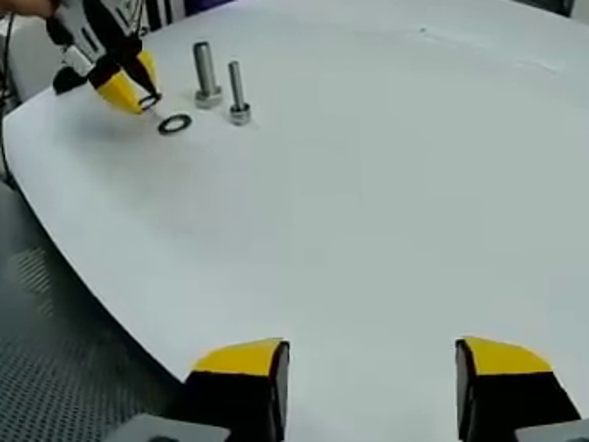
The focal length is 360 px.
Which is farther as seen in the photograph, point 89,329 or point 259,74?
point 259,74

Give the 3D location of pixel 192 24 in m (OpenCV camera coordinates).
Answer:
(-0.220, -0.380, 0.627)

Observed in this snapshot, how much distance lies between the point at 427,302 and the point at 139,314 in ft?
0.554

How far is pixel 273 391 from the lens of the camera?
0.090 m

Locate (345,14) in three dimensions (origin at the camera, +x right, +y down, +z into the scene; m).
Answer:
(0.084, -0.387, 0.596)

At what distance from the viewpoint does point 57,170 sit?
0.316m

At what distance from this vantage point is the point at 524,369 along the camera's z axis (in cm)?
8.1

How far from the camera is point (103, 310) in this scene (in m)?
0.208

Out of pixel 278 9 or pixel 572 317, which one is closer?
pixel 572 317

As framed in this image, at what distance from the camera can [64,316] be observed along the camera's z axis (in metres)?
0.203

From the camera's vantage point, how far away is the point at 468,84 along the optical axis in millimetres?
372

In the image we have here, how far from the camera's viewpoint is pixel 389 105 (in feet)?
1.121

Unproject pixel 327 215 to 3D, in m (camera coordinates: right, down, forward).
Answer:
(0.023, -0.004, 0.245)

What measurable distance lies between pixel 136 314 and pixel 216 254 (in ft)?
0.216

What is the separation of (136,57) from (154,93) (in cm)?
4.3

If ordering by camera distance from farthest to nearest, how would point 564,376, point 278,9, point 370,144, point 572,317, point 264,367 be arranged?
point 278,9 → point 370,144 → point 572,317 → point 564,376 → point 264,367

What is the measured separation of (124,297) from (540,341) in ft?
0.815

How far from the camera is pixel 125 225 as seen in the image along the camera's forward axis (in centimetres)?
25.4

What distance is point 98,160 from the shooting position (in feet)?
1.044

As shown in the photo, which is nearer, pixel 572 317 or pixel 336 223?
pixel 572 317

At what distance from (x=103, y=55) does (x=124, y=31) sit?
46 mm

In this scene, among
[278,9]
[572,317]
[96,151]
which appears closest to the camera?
[572,317]

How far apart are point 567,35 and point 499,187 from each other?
0.669m
